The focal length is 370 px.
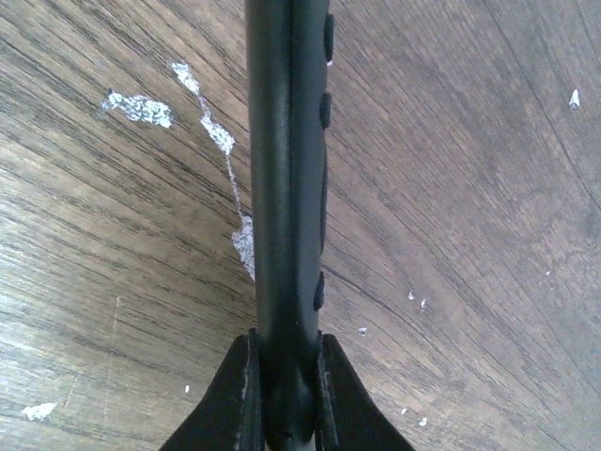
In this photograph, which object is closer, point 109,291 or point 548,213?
point 109,291

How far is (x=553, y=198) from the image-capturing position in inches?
7.06

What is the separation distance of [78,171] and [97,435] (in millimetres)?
77

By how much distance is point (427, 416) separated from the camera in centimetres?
17.5

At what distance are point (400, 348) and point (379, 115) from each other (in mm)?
96

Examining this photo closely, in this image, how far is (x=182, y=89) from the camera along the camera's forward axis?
0.095m

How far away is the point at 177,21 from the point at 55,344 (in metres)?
0.089

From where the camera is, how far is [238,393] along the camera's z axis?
65mm

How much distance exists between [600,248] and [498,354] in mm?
92

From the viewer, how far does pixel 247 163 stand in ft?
0.352

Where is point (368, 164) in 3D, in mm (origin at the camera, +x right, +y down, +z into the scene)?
(24, -21, 126)

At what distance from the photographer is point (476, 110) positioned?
0.143 meters

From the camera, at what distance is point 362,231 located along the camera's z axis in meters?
0.132

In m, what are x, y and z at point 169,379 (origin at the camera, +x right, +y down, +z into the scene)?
(-0.040, 0.047, 0.113)

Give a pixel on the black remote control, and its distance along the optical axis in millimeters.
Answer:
[282,169], 55 millimeters

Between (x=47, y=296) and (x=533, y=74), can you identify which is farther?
(x=533, y=74)

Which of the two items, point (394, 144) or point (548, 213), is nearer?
point (394, 144)

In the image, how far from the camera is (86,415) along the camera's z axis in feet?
0.341
